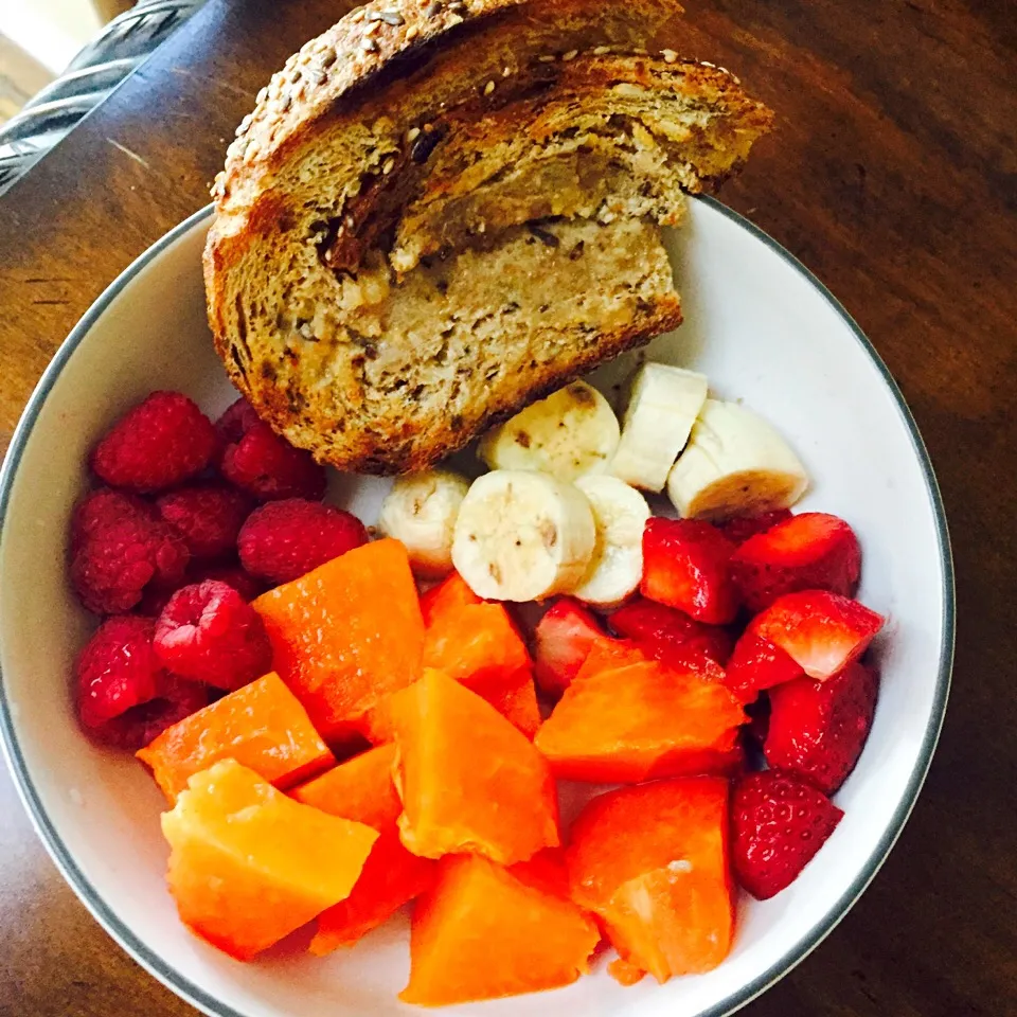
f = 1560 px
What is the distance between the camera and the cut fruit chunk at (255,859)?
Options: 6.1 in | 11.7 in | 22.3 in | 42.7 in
11.7 in
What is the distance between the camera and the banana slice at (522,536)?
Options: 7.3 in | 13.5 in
13.5 in
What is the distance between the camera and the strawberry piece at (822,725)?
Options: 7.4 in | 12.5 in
12.5 in
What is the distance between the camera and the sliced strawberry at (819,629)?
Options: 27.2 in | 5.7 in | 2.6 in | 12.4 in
12.4 in
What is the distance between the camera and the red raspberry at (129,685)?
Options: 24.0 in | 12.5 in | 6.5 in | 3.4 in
12.5 in
